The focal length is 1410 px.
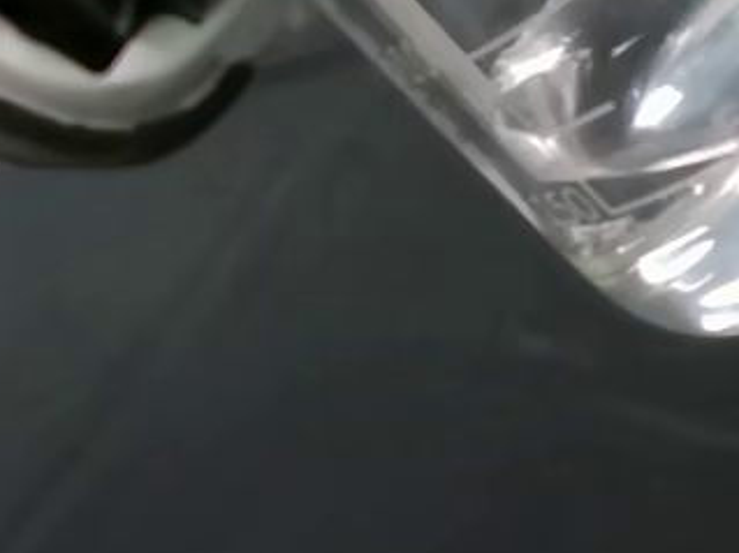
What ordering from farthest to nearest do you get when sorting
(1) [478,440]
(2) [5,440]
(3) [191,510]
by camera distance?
(2) [5,440], (3) [191,510], (1) [478,440]

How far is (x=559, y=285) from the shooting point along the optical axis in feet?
1.32

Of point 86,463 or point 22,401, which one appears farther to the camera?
point 22,401

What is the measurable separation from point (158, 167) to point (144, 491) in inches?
9.04

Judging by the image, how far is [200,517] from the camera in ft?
1.32

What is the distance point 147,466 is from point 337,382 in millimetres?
66

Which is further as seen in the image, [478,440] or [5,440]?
[5,440]

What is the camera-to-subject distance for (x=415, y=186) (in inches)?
19.49

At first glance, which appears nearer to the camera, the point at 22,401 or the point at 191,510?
the point at 191,510

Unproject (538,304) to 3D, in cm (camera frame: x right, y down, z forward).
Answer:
(4.8, 0.8, 40.1)

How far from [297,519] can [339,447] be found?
0.085 ft

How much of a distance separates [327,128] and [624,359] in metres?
0.24

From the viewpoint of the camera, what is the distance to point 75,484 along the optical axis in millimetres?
449

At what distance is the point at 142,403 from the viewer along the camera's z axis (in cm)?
46.9

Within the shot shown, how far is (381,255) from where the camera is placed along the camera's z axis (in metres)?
0.47

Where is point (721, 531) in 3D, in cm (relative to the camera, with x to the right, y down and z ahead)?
(7.6, 5.5, 30.0)

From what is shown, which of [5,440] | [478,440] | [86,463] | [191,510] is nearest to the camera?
[478,440]

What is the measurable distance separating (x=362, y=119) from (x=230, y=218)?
0.215 feet

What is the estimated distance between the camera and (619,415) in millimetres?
345

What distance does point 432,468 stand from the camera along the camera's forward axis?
14.42 inches

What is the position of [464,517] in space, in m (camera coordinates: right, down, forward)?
(0.023, 0.059, 0.345)

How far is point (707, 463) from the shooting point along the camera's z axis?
31.7cm

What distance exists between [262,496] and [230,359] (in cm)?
7.7
